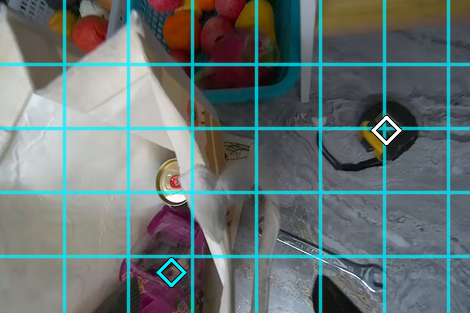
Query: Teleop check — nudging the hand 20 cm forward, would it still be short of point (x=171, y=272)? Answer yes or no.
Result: no
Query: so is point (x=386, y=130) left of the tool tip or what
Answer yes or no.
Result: no
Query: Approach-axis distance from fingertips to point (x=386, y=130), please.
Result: 21.7 cm more.
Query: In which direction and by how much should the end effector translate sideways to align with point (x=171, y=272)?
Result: My estimate is 5.7 cm to the left.
